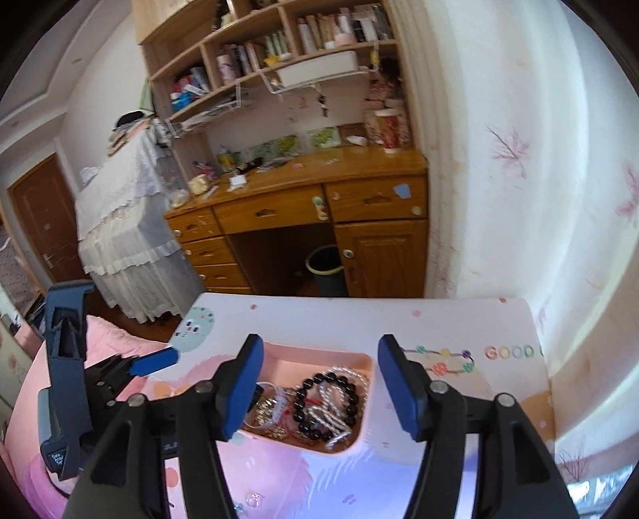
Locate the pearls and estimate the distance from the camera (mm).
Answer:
(332,417), 245 mm

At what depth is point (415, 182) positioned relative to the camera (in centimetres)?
67.8

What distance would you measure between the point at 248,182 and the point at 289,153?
1.375 ft

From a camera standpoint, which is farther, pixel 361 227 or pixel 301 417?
pixel 361 227

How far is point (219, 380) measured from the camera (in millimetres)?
80

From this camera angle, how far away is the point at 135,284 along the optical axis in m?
1.317

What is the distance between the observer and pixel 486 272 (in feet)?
1.052

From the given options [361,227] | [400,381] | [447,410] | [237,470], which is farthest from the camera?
[361,227]

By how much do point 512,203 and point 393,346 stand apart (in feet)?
0.904

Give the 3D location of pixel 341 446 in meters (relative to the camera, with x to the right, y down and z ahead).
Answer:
(0.023, 0.187, 0.218)

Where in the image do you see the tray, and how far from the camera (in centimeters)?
(304, 363), 33.3 centimeters

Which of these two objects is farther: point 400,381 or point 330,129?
point 330,129

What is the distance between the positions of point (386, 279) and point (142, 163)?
1.364 m

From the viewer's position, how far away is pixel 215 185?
1086mm

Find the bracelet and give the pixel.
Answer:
[320, 399]

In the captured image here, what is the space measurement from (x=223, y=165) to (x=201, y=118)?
1.501 ft

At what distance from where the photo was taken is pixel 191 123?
0.795 m

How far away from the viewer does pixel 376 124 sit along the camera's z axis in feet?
2.973

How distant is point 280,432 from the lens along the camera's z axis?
254 mm

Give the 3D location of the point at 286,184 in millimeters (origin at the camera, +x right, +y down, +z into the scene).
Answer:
(-117, -310, 788)
